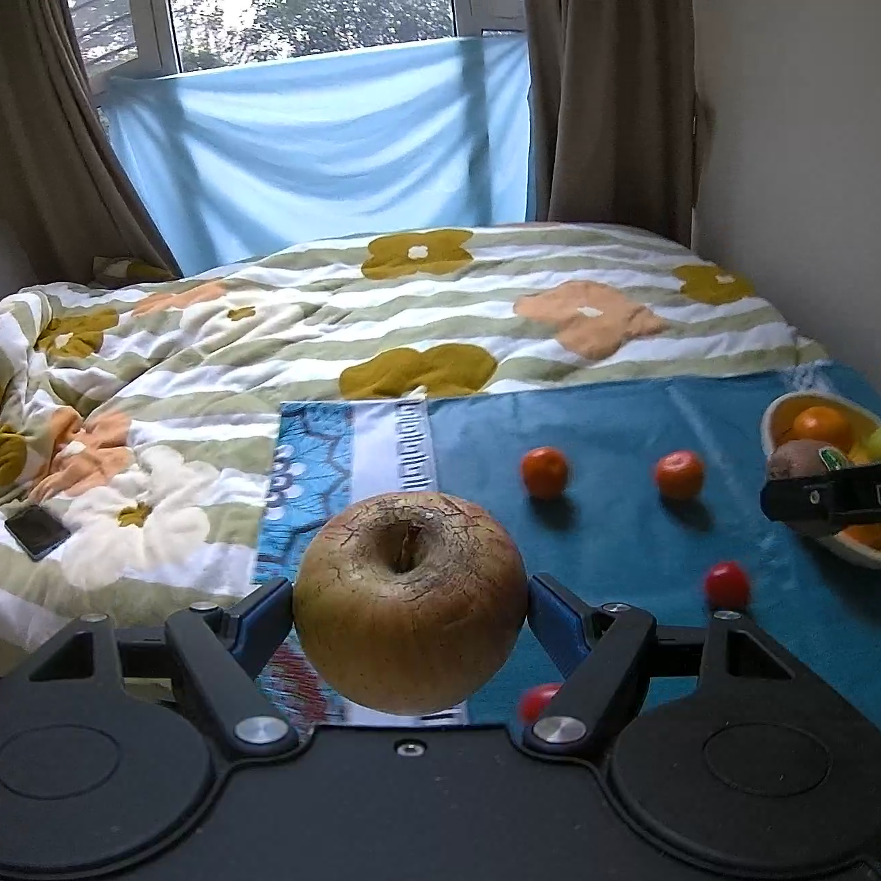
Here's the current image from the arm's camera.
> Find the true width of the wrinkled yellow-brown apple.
Around 6.2 centimeters.
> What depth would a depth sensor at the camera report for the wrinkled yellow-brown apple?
Around 11.9 centimeters.
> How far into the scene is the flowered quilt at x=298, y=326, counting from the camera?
Around 97.7 centimeters.
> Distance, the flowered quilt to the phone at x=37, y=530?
Around 62.9 centimeters.
